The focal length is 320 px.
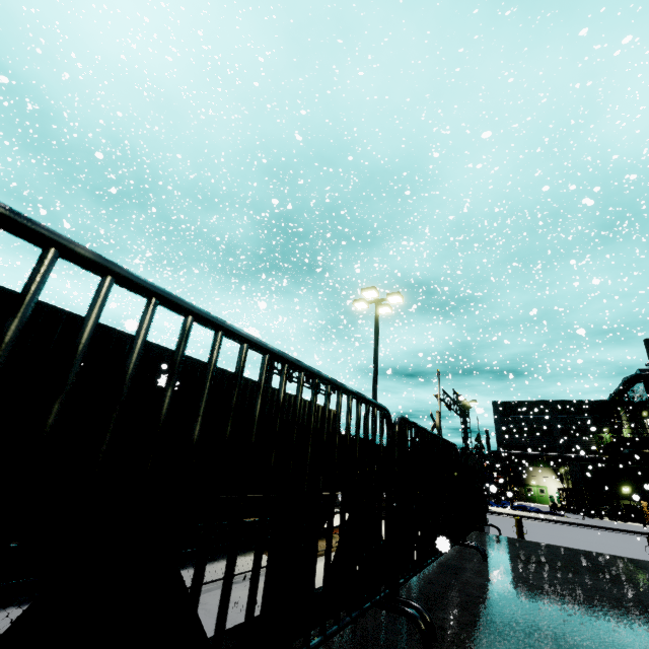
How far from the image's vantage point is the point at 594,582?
103 inches

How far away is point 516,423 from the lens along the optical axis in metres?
53.0

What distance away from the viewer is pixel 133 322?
332cm

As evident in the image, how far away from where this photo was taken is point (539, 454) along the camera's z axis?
4862cm

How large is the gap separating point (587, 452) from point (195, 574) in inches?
2477

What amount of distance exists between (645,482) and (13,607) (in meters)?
46.9

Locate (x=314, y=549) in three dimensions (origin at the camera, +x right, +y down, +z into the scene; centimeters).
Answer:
(-3, 73, 106)

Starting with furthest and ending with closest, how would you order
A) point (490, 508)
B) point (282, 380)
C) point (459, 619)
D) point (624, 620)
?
1. point (490, 508)
2. point (624, 620)
3. point (459, 619)
4. point (282, 380)

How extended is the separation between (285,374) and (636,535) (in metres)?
32.6

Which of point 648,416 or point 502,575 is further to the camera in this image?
point 648,416

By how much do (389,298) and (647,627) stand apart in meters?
14.0

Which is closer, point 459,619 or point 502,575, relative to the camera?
point 459,619

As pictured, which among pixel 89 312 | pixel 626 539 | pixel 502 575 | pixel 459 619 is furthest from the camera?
pixel 626 539

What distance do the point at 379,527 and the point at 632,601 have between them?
221 centimetres

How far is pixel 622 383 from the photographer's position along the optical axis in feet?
120

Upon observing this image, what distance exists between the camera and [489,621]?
169 cm

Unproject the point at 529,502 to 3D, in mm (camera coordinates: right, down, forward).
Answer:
(30474, 26411, 48156)

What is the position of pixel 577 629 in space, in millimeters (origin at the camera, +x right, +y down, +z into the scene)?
(1325, 1596, 1699)

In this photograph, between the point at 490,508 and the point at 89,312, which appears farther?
the point at 490,508

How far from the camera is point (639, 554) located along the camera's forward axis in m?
14.9

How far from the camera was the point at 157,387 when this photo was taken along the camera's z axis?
1167mm

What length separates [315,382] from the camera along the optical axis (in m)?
1.19

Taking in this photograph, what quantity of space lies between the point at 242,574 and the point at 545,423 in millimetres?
58338
